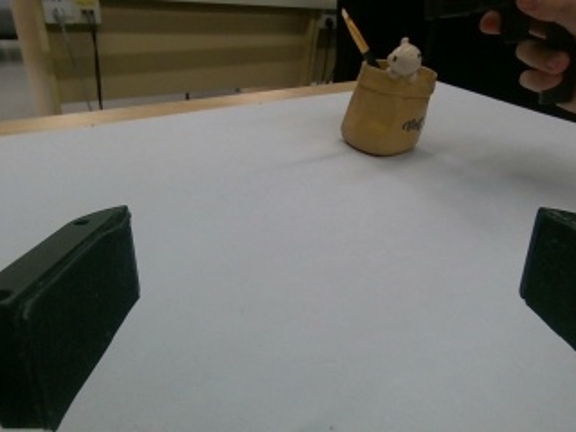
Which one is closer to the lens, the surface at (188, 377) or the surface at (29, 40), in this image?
The surface at (188, 377) is closest.
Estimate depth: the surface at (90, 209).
I'd estimate 255 mm.
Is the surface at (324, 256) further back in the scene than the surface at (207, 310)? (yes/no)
yes
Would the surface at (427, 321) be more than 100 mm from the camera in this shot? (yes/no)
yes
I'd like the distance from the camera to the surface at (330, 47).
Depth: 1963 mm.
